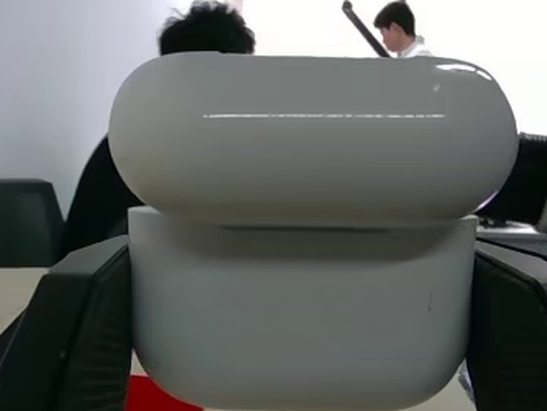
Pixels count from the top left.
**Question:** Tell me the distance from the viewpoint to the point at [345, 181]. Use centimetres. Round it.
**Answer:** approx. 7 centimetres

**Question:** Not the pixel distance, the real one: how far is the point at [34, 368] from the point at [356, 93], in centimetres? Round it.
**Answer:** approx. 5 centimetres

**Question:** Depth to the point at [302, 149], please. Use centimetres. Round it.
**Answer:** approx. 7 centimetres

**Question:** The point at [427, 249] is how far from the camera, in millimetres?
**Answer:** approx. 83 millimetres

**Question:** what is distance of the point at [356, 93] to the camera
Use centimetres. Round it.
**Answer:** approx. 7 centimetres

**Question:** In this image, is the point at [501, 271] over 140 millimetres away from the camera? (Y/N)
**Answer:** N

